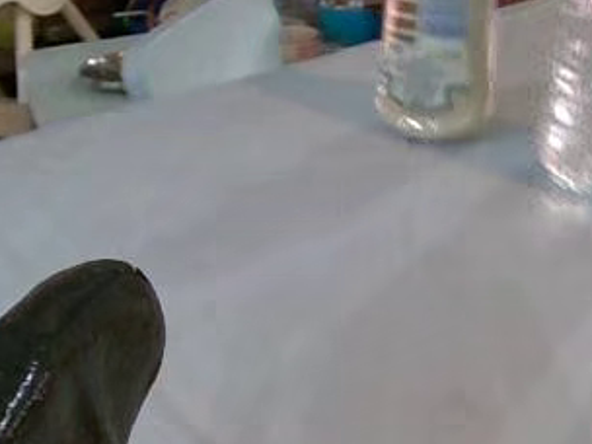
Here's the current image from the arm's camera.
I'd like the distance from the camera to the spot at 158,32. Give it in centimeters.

100.8 cm.

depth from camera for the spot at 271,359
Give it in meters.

0.252 m.

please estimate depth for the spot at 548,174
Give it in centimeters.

36.3 cm.

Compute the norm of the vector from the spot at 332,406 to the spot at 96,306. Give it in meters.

0.155 m.

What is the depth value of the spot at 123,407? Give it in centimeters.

9.2 cm.

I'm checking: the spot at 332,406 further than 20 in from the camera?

No.

